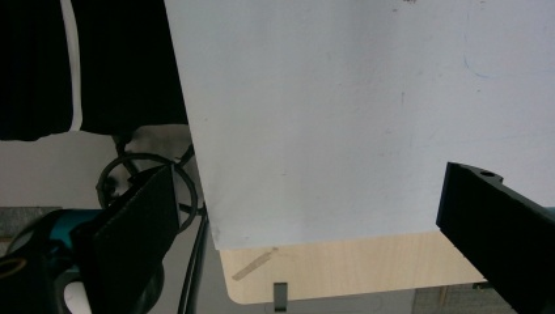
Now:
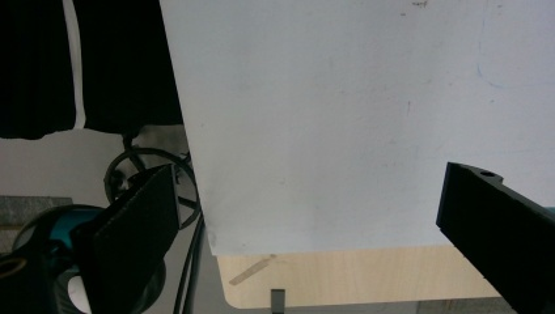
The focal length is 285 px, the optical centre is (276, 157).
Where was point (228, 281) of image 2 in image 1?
[231, 277]
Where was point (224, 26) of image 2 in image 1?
[226, 23]
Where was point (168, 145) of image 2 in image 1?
[161, 150]
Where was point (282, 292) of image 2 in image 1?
[284, 285]
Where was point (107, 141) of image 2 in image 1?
[100, 148]
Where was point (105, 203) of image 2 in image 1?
[97, 211]
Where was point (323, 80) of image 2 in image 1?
[322, 73]
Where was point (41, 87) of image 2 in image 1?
[41, 87]
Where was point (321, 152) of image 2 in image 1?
[321, 143]
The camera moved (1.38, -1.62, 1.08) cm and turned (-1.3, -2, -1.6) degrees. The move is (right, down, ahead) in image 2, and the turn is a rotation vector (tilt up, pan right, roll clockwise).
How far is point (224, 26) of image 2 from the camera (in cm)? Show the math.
Match in image 1: (226, 23)
Lens distortion: small
Without the rotation = (226, 23) rotated by (1.3, 2, 1.6) degrees = (240, 15)
Disparity in x = 240 - 224 = 16 px
Pixels from centre = 240 - 276 = -36 px
Depth = (focal length * move right - pixels from centre * move ahead) / disparity = (285 * 1.38 - (-36) * 1.08) / 16 = (393.3 - (-38.88)) / 16 = 432.18 / 16 = 27.0 cm
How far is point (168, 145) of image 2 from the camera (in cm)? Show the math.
Match in image 1: (161, 150)
Lens distortion: small
Without the rotation = (161, 150) rotated by (1.3, 2, 1.6) degrees = (173, 141)
Disparity in x = 173 - 168 = 5 px, too small to triangulate
Depth by eye ≈ 105.0 cm
